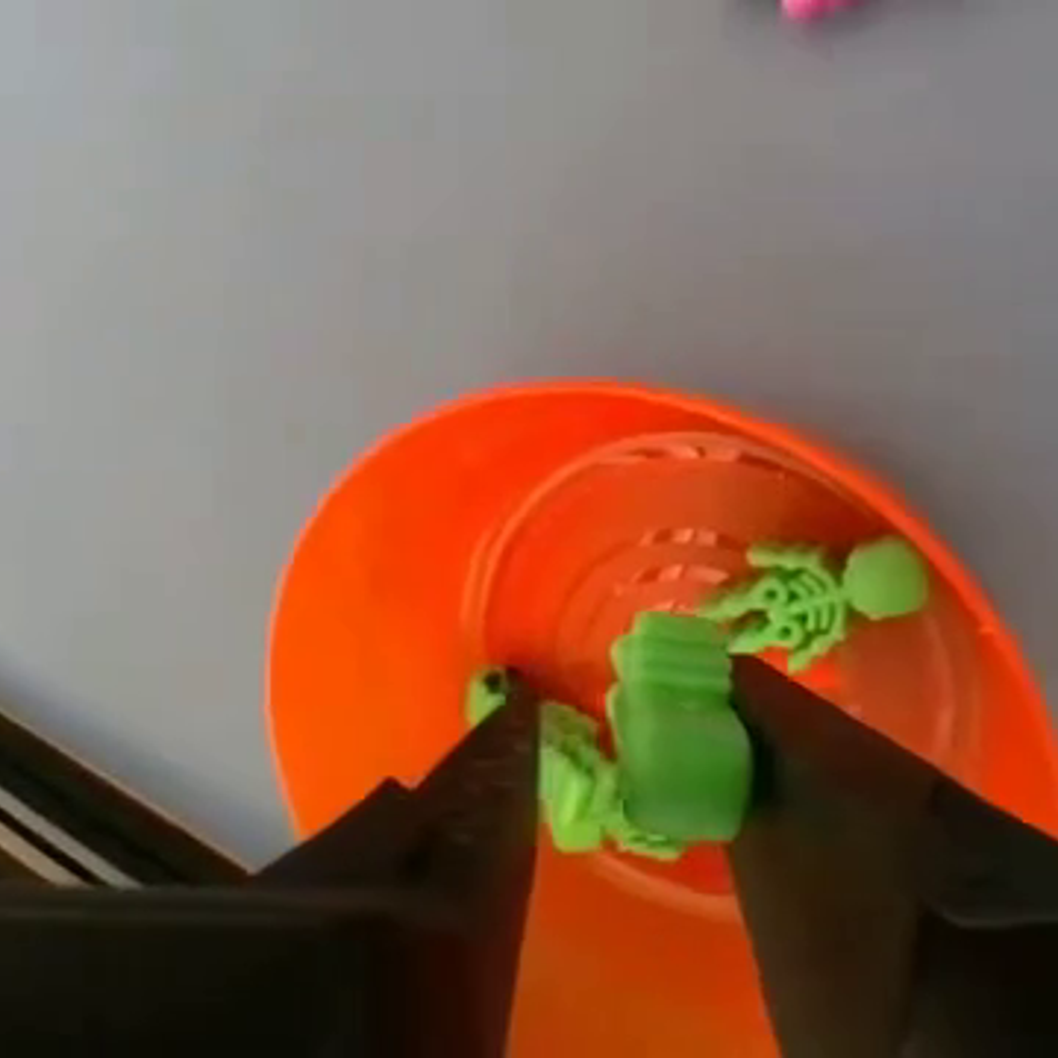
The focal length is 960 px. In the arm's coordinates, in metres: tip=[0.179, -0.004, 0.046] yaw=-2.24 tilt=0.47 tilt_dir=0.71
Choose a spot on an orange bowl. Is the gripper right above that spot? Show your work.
Orange bowl: pixel (568, 501)
Spot straight below the gripper: (726, 578)
Error right in the picture ≈ -0.029 m
Error up in the picture ≈ 0.010 m
Picture right, in the arm's axes = (cos(yaw), sin(yaw)) = (cos(-2.24), sin(-2.24)) = (-0.620, -0.784)
Picture up, in the arm's axes = (-sin(yaw), cos(yaw)) = (0.784, -0.620)
Move = error right × picture right + error up × picture up = -0.029 × (-0.620, -0.784) + 0.010 × (0.784, -0.620) = (0.026, 0.017) m
New position = tip + move = (0.179, -0.004) + (0.026, 0.017) = (0.205, 0.013) m
Distance to move = √(0.026² + 0.017²) = 0.031 m
Lined up (within 0.02 m)? 0.031 ≥ 0.02, so no
